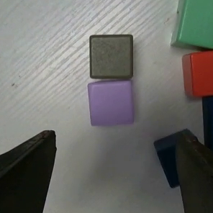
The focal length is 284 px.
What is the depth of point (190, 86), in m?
0.195
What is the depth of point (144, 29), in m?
0.215
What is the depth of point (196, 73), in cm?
18.9
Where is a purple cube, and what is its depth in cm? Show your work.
Location: (111, 103)
Edge pixels: (109, 79), (112, 125)
Apparent span = √((112 − 109)² + (125 − 79)²) = 46 px
Physical span ≈ 3.1 cm
Depth = focal length × physical span / apparent span = 284 × 3.1 / 46 = 19.1 cm
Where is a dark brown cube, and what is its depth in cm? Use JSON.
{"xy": [111, 57], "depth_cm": 18.9}
